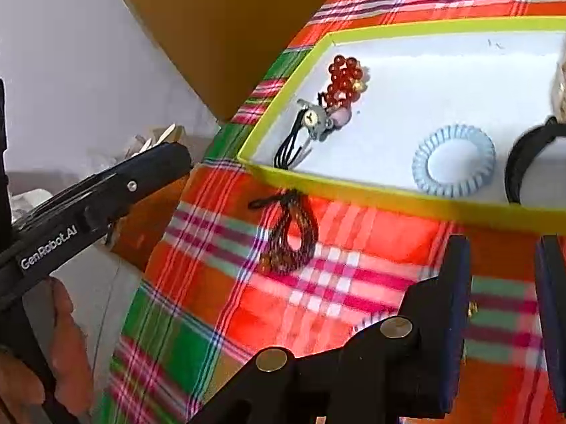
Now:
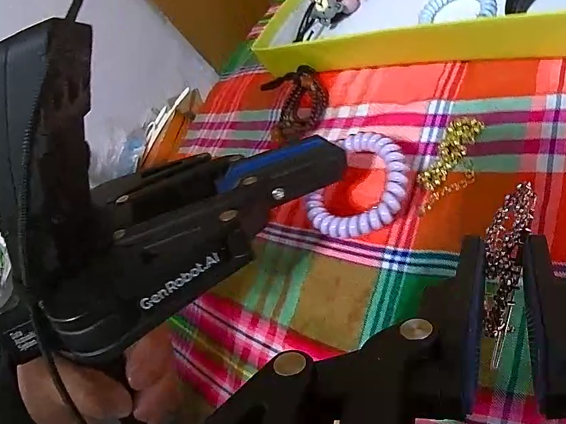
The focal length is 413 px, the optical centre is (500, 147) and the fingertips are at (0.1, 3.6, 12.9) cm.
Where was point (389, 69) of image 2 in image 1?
[381, 213]
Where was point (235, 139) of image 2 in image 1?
[221, 248]
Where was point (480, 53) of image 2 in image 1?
[477, 222]
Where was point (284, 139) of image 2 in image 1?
[272, 269]
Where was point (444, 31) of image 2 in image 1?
[441, 202]
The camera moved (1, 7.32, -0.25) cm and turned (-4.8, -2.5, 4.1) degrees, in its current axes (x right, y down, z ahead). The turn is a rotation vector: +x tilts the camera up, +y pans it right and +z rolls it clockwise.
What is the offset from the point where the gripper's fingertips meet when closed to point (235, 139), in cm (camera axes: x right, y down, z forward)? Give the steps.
Match in image 1: (221, 248)
Lens distortion: too large to triangulate
Depth ≈ 26.5 cm
Right of the camera ≈ -20.0 cm
Down from the camera ≈ -0.6 cm
Offset = (right, down, depth) − fingertips = (-20.0, -0.6, 26.5) − (0.1, 3.6, 12.9) = (-20.1, -4.2, 13.6) cm
Would the fingertips close on that exact spot? no
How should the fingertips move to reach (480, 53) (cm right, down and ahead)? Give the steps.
Match in image 1: (477, 222)
Lens distortion: small
With the camera's turn undone = (477, 222) rotated by (4.8, 2.5, -4.1) degrees = (499, 187)
Shift in y = 187 − 53 = 134 px
Pixels from centre = 187 − 147 = 40 px
Depth = (focal length × move down − pixels from centre × move ahead) ÷ shift = (413 × 7.32 − 40 × (-0.25)) ÷ 134 = (3023.16 − (-10)) ÷ 134 = 3033.16 ÷ 134 = 22.6 cm
Right of the camera ≈ -1.1 cm
Down from the camera ≈ -5.3 cm
Offset = (right, down, depth) − fingertips = (-1.1, -5.3, 22.6) − (0.1, 3.6, 12.9) = (-1.2, -8.9, 9.7) cm
Would the fingertips close on that exact spot? no
